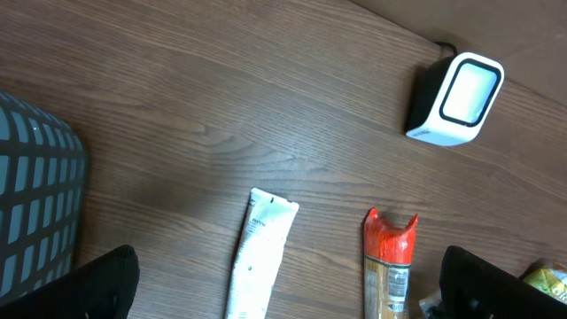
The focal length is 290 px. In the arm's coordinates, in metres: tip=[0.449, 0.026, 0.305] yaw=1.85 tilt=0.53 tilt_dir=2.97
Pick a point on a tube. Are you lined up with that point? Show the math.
Tube: pixel (270, 215)
Spot straight below the gripper: (227, 188)
Offset right in the picture ≈ 0.056 m
Offset up in the picture ≈ -0.036 m
Picture right, in the arm's axes = (cos(yaw), sin(yaw)) = (cos(1.85), sin(1.85)) = (-0.276, 0.961)
Picture up, in the arm's axes = (-sin(yaw), cos(yaw)) = (-0.961, -0.276)
Move = offset right × picture right + offset up × picture up = 0.056 × (-0.276, 0.961) + (-0.036) × (-0.961, -0.276) = (0.019, 0.064) m
New position = tip + move = (0.449, 0.026) + (0.019, 0.064) = (0.468, 0.090) m
Distance to move = √(0.019² + 0.064²) = 0.067 m
Lined up (within 0.02 m)? 0.067 ≥ 0.02, so no
